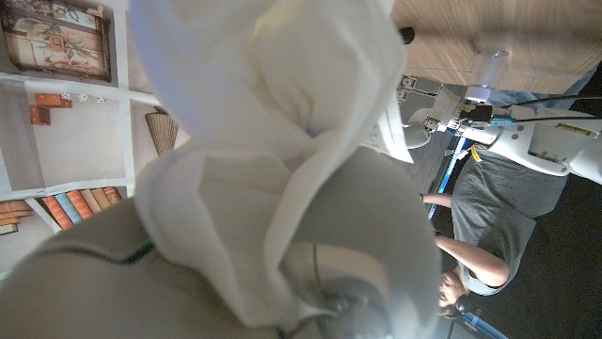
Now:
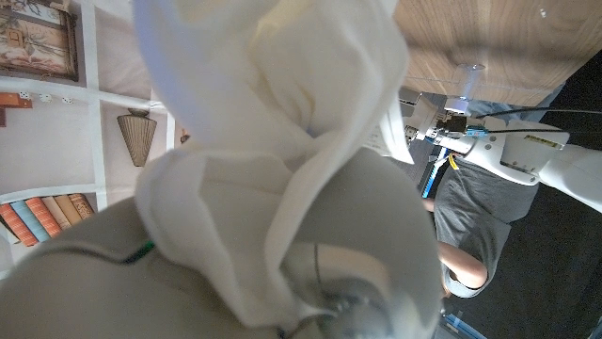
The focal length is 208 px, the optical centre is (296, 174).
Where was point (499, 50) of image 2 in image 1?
[525, 35]
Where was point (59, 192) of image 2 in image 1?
[95, 185]
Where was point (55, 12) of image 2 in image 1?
[92, 18]
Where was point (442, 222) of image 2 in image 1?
[460, 218]
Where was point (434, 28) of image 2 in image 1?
[456, 16]
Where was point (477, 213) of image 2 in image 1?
[499, 207]
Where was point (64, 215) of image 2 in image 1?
[99, 206]
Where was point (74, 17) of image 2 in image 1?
[108, 22]
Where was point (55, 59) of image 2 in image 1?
[91, 62]
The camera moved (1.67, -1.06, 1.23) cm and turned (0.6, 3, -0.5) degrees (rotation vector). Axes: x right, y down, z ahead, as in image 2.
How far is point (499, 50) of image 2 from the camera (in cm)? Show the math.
Same point in image 1: (525, 35)
Lens distortion: small, but non-square pixels can throw off triangulation
Depth ≈ 31.7 cm
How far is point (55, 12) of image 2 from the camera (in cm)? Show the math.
Same point in image 1: (92, 18)
Lens distortion: small, but non-square pixels can throw off triangulation
Depth ≈ 37.0 cm
